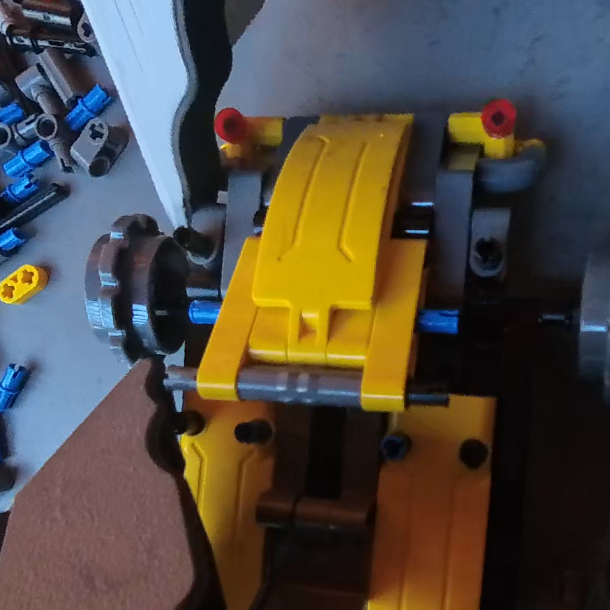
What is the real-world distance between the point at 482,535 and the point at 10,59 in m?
0.194

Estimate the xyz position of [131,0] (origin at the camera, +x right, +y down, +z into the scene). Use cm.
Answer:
(-2.8, -5.1, 11.6)

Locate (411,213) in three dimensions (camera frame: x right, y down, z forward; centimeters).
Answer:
(2.4, -1.8, 12.3)

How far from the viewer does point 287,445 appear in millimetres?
123

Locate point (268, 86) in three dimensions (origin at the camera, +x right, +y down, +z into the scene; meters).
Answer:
(-0.007, -0.059, 0.176)

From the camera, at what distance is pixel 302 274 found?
0.365 feet

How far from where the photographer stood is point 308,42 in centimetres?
17.3

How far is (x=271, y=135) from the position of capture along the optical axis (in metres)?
0.152

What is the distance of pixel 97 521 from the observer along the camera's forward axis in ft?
0.276

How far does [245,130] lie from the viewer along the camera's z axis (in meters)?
0.152

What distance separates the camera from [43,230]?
197mm

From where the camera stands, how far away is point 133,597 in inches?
2.79

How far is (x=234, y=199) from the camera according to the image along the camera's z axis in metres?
0.138
